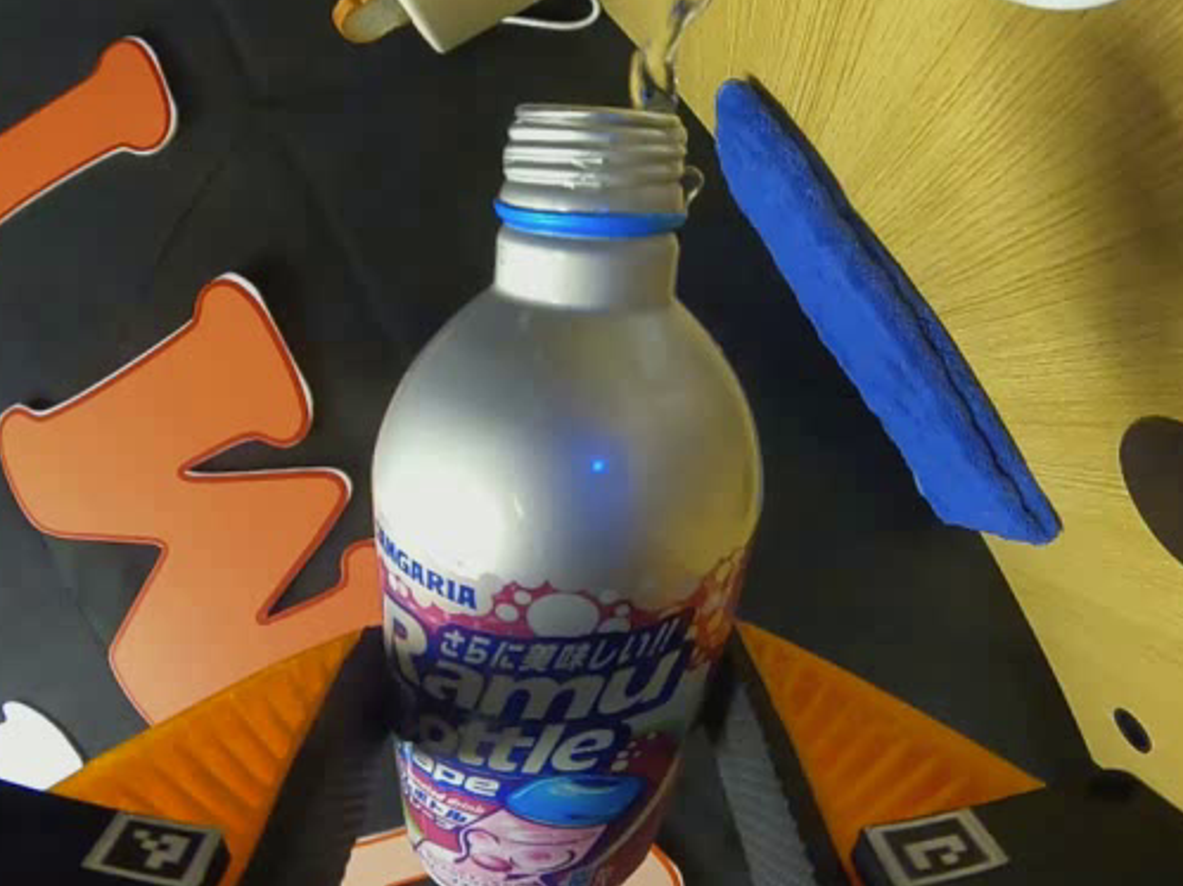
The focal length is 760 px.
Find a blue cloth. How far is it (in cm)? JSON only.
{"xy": [866, 306], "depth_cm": 41.0}
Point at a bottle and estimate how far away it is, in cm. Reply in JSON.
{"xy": [570, 472], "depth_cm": 8.9}
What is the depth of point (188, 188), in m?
0.595
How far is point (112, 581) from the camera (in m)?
0.532
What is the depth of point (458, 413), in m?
0.095
